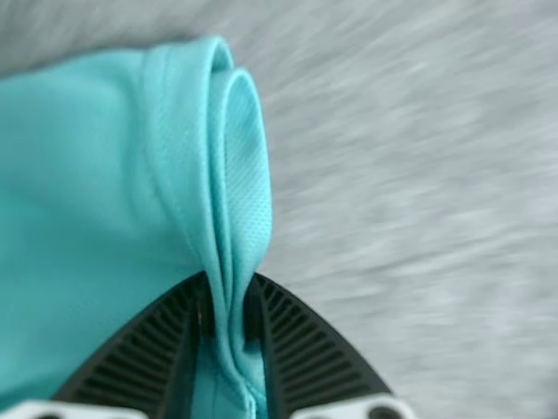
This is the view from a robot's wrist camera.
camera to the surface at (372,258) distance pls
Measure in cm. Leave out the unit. 18
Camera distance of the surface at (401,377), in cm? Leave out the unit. 19
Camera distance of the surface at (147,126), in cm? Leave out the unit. 13
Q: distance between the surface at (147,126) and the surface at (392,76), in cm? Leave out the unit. 10
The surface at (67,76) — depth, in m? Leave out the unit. 0.14
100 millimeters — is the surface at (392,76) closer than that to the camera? nope
